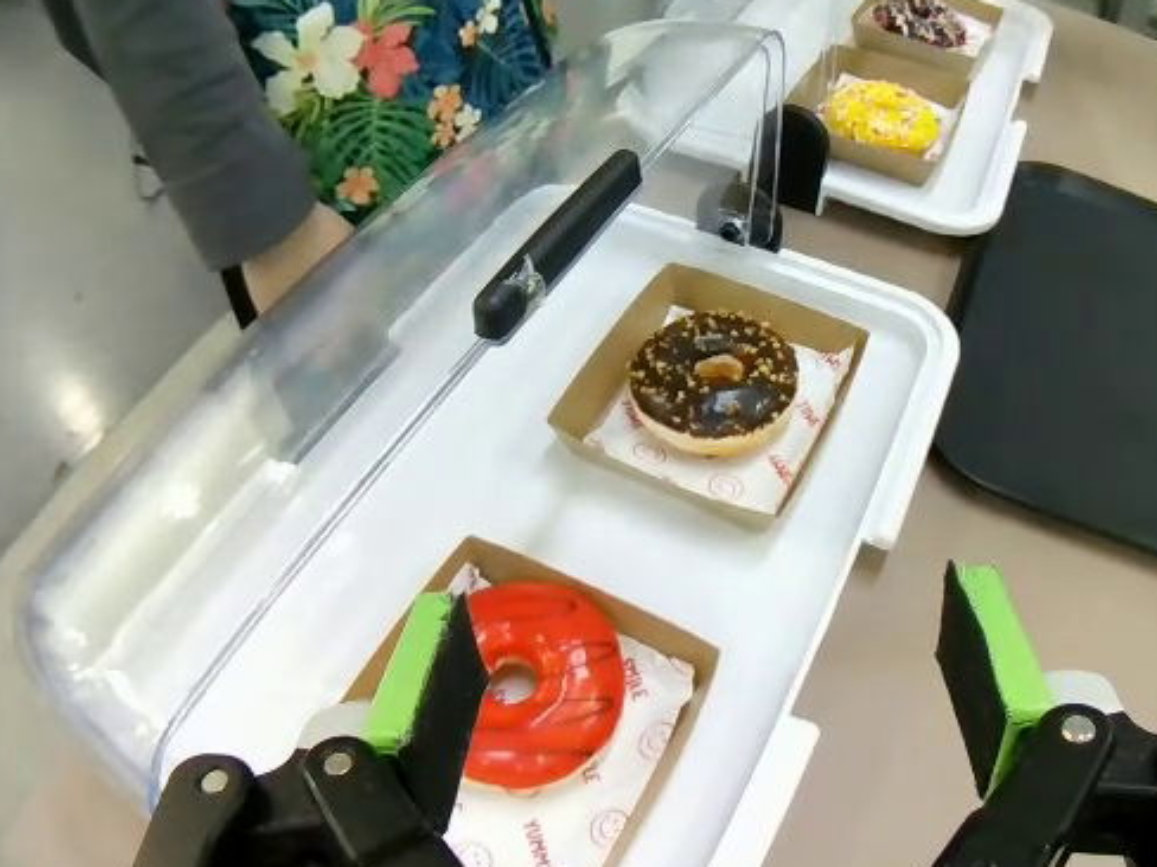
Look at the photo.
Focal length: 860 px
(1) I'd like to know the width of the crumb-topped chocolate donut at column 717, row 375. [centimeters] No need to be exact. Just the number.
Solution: 9
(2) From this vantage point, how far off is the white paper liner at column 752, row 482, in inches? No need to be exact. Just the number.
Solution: 17
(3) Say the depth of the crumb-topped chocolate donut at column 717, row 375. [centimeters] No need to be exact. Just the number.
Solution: 46
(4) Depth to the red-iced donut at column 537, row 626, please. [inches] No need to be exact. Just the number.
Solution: 14
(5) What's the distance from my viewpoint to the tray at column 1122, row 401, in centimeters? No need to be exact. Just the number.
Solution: 49
